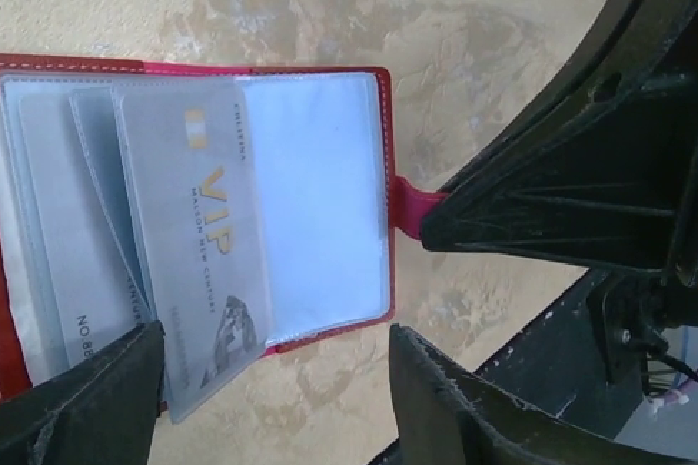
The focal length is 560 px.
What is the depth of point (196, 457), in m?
0.193
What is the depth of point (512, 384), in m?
0.310
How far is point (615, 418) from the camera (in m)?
0.390
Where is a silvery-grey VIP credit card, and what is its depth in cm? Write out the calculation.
Pixel: (183, 132)
Opposite edges: (177, 83), (219, 387)
Size in the image = √((219 − 177)² + (387 − 83)²) = 307 px
Actual size ≈ 9.0 cm
Distance from the camera = focal length × actual size ÷ size in the image = 560 × 9.0 ÷ 307 = 16.4 cm
